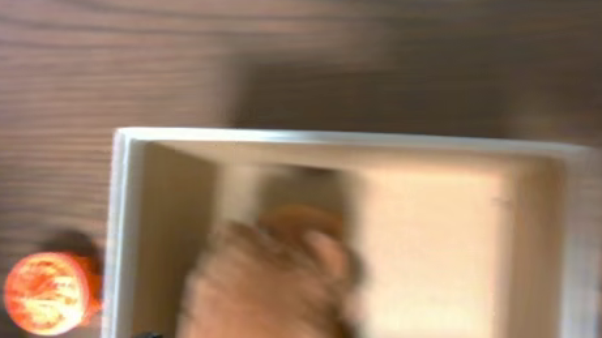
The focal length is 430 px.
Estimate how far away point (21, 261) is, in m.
0.29
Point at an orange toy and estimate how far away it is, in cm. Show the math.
Position in the image: (52, 283)
Endpoints: (4, 293), (97, 293)
Apparent size = 97 − 4 = 93 px
Real size ≈ 5.7 cm
Depth = focal length × real size / apparent size = 430 × 5.7 / 93 = 26.4 cm
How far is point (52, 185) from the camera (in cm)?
29.2
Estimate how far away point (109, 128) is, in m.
0.29
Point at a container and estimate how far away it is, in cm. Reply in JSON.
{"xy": [468, 209], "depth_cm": 25.9}
